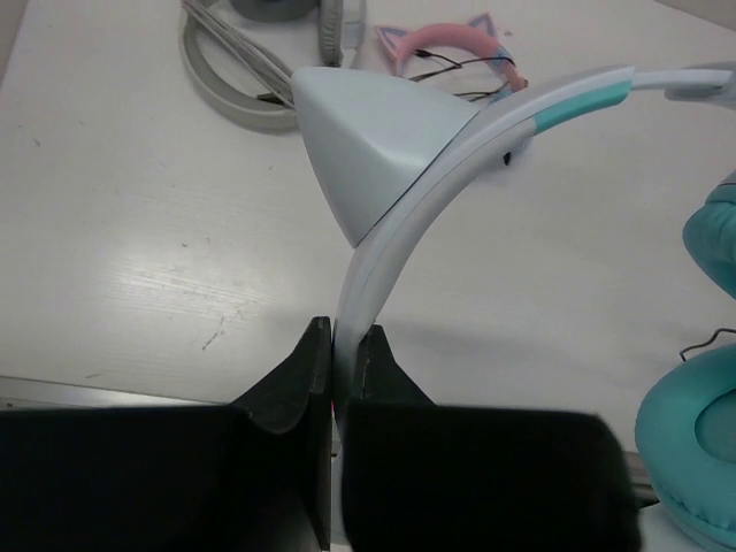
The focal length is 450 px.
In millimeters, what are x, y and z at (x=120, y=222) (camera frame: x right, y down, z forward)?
(-265, -62, 480)

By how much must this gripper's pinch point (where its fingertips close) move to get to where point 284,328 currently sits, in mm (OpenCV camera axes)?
(-87, 37, 358)

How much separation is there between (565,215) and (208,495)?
2.146 feet

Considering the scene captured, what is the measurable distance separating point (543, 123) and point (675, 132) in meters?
0.75

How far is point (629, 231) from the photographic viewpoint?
63.9 cm

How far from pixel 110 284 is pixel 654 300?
69.6 centimetres

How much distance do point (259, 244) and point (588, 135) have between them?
1.605 ft

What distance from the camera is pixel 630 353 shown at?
0.61 meters

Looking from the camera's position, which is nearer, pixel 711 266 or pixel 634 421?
pixel 711 266

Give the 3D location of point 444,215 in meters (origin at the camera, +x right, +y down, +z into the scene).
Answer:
(0.097, -0.082, 0.572)

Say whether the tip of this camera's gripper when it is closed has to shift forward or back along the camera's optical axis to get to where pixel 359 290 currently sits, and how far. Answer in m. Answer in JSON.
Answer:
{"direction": "back", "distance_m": 0.032}

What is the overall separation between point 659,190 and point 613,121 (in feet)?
0.40

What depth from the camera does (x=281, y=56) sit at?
0.55m

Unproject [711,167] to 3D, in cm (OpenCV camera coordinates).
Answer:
(53.3, -17.5, 69.4)

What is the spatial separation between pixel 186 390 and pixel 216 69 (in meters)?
0.36

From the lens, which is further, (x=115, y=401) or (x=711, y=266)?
(x=115, y=401)

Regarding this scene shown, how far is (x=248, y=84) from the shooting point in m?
0.53

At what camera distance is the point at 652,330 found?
2.053ft

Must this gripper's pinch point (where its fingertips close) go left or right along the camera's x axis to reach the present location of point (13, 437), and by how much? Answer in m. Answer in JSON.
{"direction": "left", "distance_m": 0.020}

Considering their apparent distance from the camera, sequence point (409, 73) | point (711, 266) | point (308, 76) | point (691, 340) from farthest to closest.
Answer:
point (691, 340)
point (409, 73)
point (711, 266)
point (308, 76)

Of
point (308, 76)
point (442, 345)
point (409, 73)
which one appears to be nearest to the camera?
point (308, 76)

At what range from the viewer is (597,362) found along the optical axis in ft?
1.96

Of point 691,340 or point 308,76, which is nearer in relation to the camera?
point 308,76

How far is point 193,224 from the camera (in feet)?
1.64

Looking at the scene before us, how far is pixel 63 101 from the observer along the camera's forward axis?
483 millimetres

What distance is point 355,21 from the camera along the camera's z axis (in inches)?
19.20

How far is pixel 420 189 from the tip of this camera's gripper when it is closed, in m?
0.06
